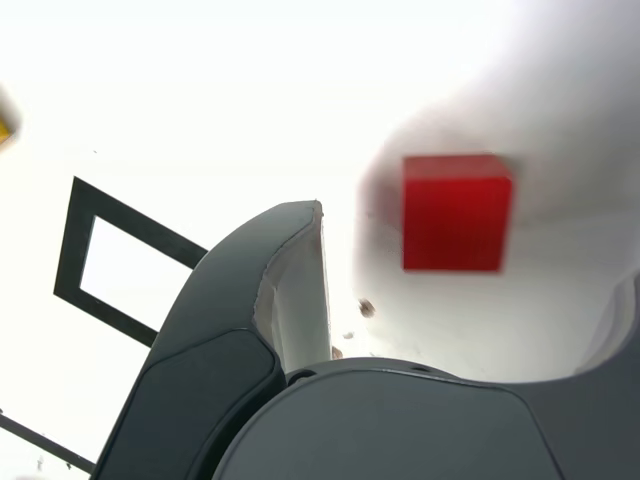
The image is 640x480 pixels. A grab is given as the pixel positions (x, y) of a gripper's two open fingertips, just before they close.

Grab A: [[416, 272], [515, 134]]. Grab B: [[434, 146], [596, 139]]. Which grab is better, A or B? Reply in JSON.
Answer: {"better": "A", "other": "finger_hits_object"}

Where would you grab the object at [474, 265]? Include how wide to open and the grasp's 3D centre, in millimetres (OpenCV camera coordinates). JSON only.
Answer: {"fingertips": [[378, 204], [522, 201]], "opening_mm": 62, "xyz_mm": [59, -17, 176]}

